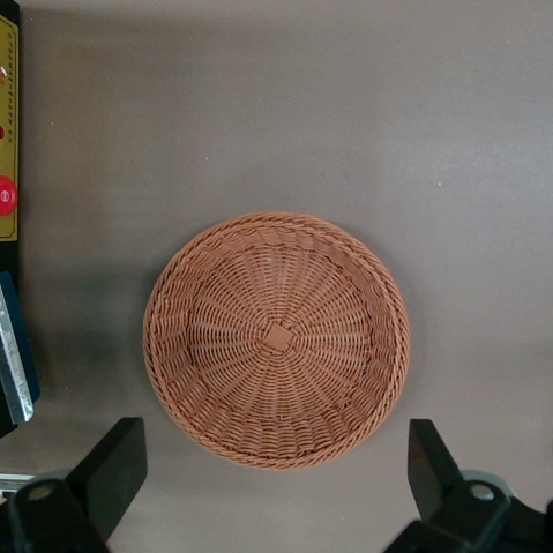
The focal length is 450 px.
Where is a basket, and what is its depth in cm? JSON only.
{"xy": [278, 334], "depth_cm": 52.6}
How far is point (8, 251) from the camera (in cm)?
49.8
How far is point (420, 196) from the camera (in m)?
0.512
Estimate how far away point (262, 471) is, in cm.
57.3
